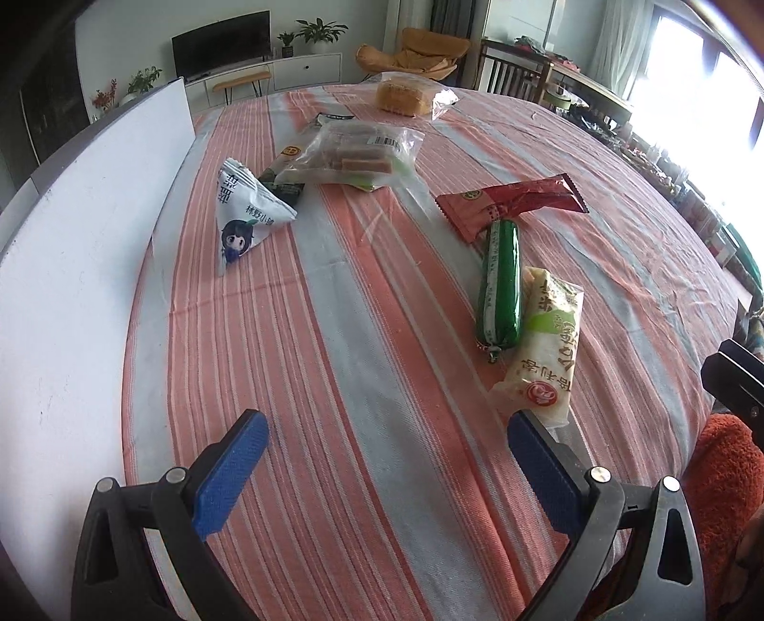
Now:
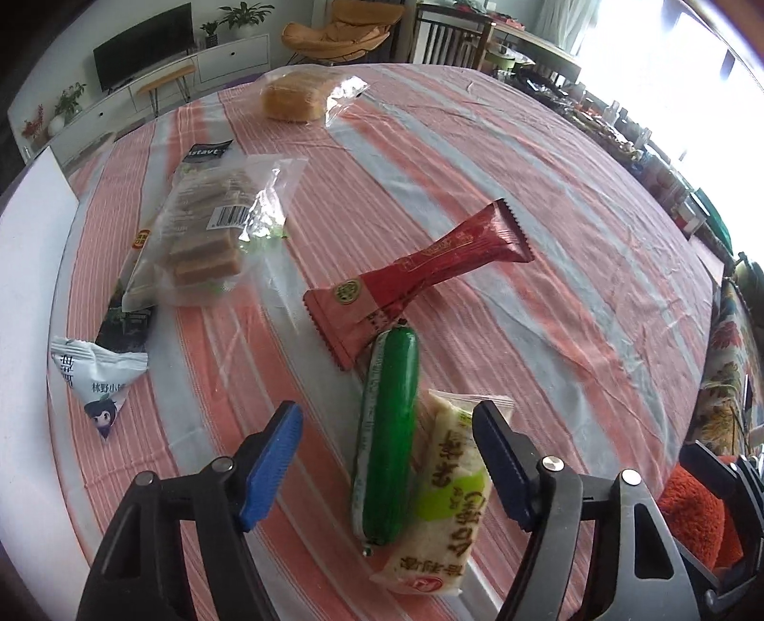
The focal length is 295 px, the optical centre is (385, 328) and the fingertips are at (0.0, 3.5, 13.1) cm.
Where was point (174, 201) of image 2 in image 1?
[330, 128]
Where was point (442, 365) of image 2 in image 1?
[531, 258]
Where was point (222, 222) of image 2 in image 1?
[379, 142]
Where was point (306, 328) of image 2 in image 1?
[437, 218]
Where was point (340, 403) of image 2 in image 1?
[464, 262]
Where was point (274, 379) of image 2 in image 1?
[412, 242]
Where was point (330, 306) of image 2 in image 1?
[458, 203]
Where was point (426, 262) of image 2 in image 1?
[523, 186]
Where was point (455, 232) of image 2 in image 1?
[537, 181]
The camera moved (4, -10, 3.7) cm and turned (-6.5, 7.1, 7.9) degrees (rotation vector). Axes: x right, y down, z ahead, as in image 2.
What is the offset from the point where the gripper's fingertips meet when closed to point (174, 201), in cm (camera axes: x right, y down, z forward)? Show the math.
In image 1: (330, 128)
Lens distortion: too large to triangulate
Estimated depth ≈ 14.1 cm
Right of the camera ≈ -13.7 cm
Down from the camera ≈ -8.2 cm
Offset = (right, down, depth) - fingertips = (-13.7, -8.2, 14.1) - (0.0, 3.5, 13.1) = (-13.7, -11.7, 1.0) cm
Between the fingers? no
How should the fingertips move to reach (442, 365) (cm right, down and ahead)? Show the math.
In image 1: (531, 258)
Lens distortion: too large to triangulate
Estimated depth ≈ 15.0 cm
Right of the camera = (x - centre x) × depth / focal length = (442 - 385) × 15.0 / 295 = 2.9 cm
Down from the camera = (y - centre y) × depth / focal length = (365 - 328) × 15.0 / 295 = 1.9 cm
Offset = (right, down, depth) - fingertips = (2.9, 1.9, 15.0) - (0.0, 3.5, 13.1) = (2.9, -1.6, 1.9) cm
Between the fingers? no
